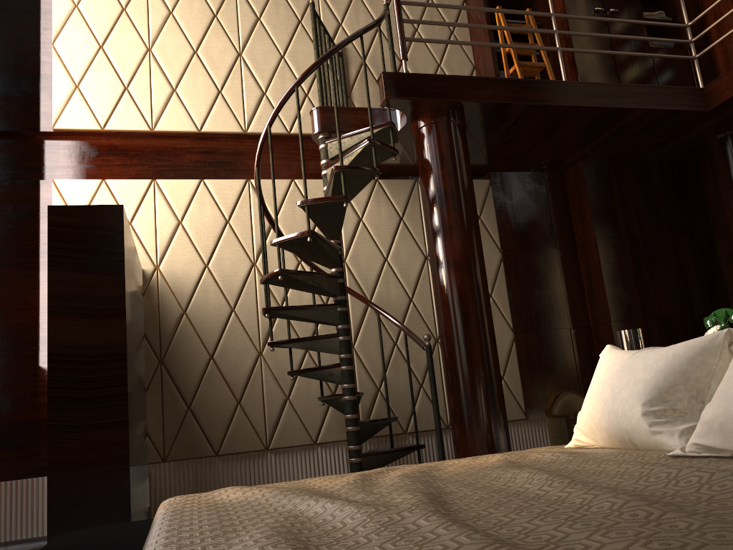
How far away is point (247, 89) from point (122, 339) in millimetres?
2338

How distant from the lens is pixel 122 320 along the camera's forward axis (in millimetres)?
2696

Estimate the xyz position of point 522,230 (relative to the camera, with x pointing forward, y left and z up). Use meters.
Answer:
(4.73, -1.16, 0.33)

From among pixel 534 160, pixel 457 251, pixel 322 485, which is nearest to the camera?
pixel 322 485

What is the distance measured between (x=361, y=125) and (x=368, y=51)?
45.7 inches

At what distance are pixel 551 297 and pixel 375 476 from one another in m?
3.27

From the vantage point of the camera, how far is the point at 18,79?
404cm

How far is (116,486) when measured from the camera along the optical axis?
100 inches

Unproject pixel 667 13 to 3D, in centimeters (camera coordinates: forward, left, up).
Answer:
(523, -248, 216)

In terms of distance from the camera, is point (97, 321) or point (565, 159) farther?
point (565, 159)

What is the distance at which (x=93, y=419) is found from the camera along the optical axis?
8.47ft

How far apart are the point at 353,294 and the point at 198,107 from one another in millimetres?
1649

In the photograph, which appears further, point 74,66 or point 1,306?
point 74,66

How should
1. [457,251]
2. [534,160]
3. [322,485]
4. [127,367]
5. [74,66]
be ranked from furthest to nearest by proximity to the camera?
1. [534,160]
2. [74,66]
3. [457,251]
4. [127,367]
5. [322,485]

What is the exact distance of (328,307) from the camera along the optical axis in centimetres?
361

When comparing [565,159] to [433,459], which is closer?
[433,459]

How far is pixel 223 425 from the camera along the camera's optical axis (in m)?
3.86

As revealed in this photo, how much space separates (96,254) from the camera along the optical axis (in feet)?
8.96

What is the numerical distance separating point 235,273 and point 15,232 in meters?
1.32

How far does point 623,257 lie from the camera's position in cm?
462

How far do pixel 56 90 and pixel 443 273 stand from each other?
273cm

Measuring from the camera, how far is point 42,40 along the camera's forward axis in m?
4.14

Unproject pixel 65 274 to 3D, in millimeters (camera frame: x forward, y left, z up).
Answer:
(2677, 1269, 2)
